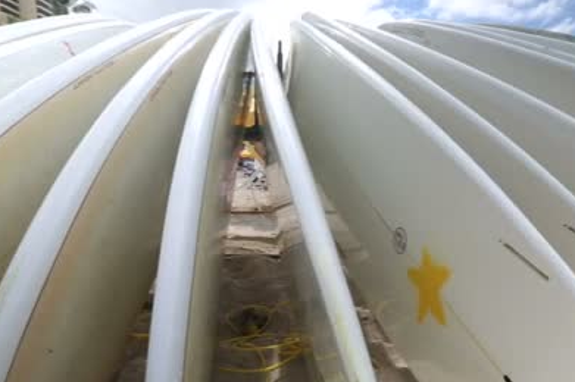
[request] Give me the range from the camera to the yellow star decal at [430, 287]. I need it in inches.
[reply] 40
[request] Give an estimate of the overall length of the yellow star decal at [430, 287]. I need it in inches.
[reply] 6
